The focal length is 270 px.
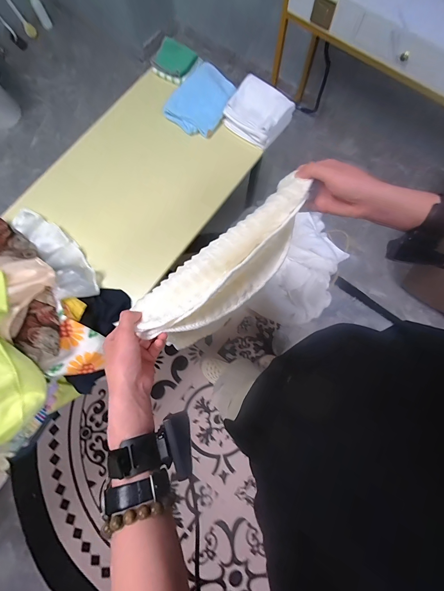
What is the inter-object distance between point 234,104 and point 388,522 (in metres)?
1.002

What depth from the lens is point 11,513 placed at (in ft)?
4.369

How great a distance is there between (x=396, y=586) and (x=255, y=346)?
122.5cm

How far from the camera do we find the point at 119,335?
1.160 ft

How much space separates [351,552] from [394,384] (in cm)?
18.4

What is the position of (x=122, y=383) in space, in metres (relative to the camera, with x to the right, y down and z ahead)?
(-0.116, 0.103, 0.323)

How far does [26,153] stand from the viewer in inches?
69.79

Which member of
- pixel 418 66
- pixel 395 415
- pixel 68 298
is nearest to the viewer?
pixel 395 415

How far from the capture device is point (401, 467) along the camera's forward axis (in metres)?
0.310

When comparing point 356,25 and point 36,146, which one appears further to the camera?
point 36,146

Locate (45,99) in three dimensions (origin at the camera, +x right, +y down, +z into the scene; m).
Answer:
(-1.233, -1.375, 1.924)

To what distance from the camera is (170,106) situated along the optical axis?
0.867 m

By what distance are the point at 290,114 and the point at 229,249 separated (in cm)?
70.0

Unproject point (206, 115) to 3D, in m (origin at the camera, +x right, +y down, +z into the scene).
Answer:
(-0.048, -0.575, 0.878)

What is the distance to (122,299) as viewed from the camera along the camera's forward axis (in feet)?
2.489

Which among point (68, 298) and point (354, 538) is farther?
point (68, 298)

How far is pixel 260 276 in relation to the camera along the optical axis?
457 millimetres

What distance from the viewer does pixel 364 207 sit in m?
0.389

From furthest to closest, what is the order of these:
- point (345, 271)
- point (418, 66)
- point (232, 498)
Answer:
point (345, 271)
point (232, 498)
point (418, 66)

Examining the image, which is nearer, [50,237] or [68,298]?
[68,298]

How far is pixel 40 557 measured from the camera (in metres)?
1.252

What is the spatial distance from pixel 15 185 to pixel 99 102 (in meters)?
0.849

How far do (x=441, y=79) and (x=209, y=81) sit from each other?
2.763 ft
